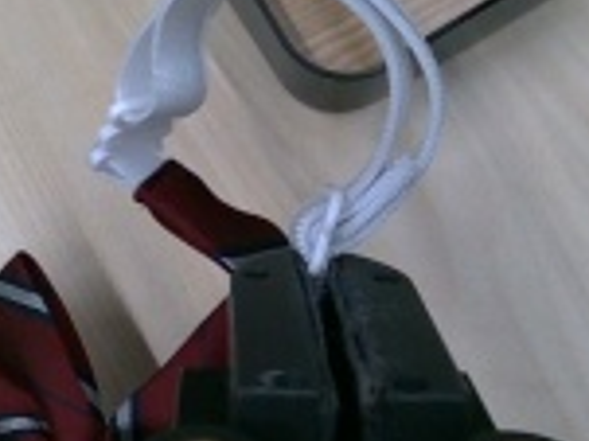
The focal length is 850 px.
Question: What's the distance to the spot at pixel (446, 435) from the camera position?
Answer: About 7.5 cm

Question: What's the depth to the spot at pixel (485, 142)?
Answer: About 24.5 cm

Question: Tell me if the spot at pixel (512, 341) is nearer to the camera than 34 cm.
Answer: Yes

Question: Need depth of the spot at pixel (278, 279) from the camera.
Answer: About 10.2 cm

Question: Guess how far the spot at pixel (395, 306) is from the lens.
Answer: About 9.3 cm

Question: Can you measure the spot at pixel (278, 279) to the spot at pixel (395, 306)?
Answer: About 1.6 cm

